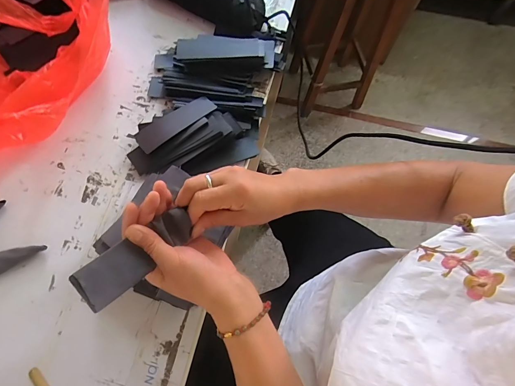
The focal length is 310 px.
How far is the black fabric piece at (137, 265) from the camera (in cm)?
31.8
